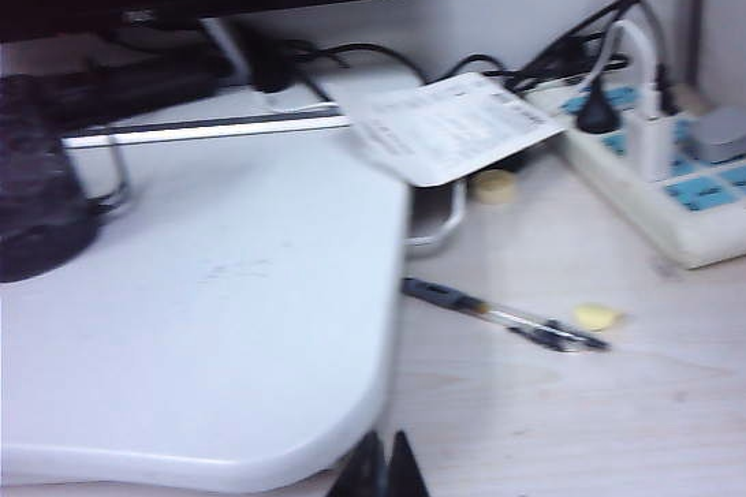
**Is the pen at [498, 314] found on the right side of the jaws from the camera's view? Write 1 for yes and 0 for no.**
1

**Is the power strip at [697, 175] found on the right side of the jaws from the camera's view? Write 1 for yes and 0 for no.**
1

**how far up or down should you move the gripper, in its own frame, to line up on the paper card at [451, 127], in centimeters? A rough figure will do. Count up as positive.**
-11

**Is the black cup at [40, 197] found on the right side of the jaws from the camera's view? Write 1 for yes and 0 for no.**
0

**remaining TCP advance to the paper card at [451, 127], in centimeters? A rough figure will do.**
36

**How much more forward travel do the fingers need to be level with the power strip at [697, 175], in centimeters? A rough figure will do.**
31

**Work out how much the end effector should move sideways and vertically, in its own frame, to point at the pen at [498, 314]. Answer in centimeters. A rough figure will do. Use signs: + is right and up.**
(4, -17)

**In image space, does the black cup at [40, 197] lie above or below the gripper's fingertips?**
above

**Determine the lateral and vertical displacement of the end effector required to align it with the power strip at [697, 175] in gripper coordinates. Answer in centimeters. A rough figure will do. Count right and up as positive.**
(17, -12)

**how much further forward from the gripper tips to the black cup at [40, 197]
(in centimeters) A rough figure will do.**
24

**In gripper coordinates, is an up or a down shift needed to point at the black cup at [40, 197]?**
down

